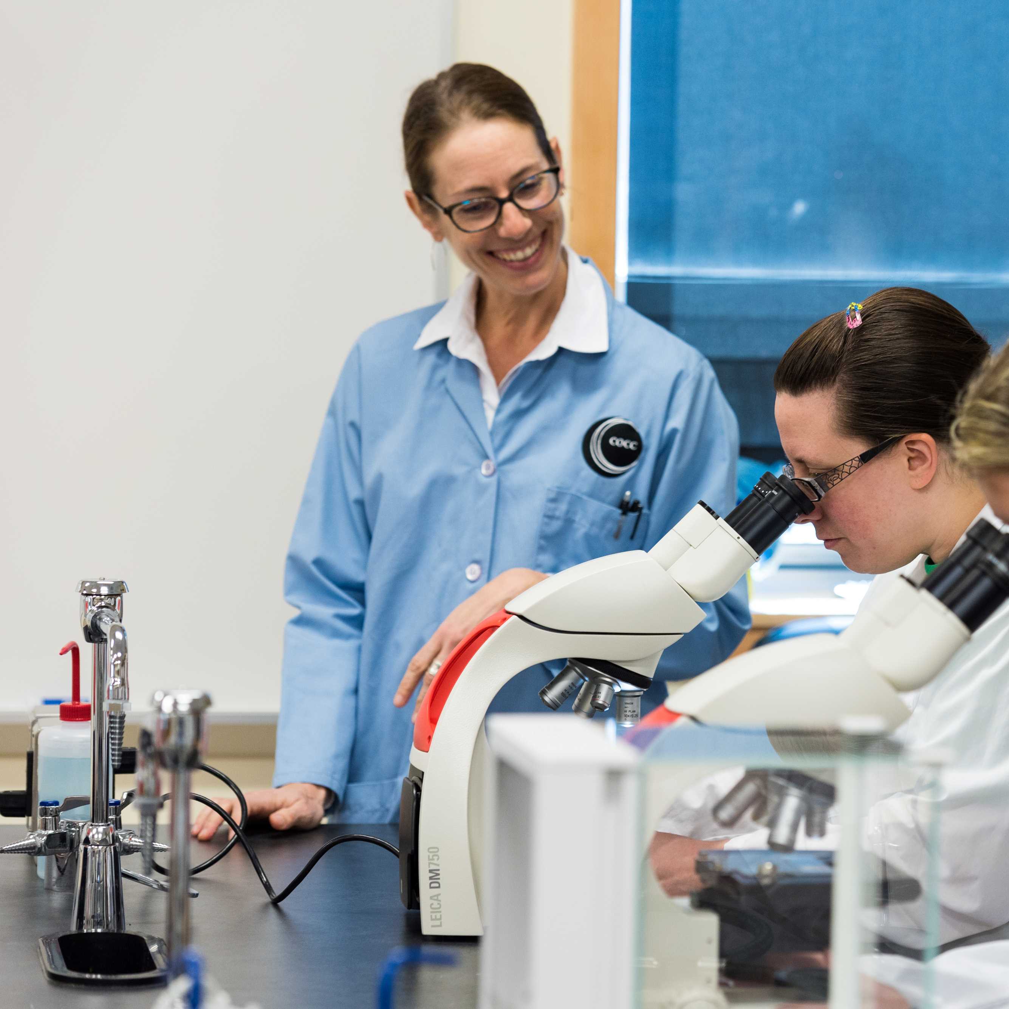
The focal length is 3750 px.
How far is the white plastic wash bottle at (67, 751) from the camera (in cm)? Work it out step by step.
Opposite edges: (64, 646), (63, 890)
Actual size ≈ 20.5 cm
Size in pixels = √((64 − 63)² + (890 − 646)²) = 244 px
Depth = focal length × actual size / size in pixels = 3750 × 20.5 / 244 = 315.1 cm
